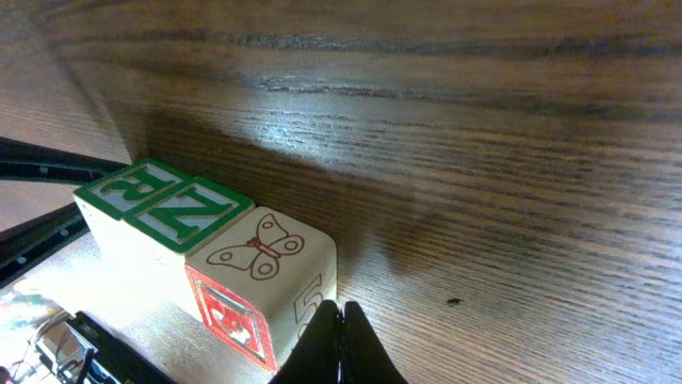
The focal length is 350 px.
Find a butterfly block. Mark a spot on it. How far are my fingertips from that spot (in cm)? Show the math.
Where the fingertips would meet: at (337, 318), depth: about 9.5 cm
Butterfly block: at (261, 272), depth: about 8.9 cm
Ahead = object depth - fingertip depth = 8.9 - 9.5 = -0.6 cm
Right of the fingertips: about -1.9 cm
Down from the fingertips: about -1.4 cm
Straight-line distance = sqrt(ahead^2 + right^2 + down^2) = sqrt((-0.6)^2 + (-1.9)^2 + (-1.4)^2) = 2.4 cm
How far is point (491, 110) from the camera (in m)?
0.061
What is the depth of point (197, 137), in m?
0.114
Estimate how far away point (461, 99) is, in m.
0.063
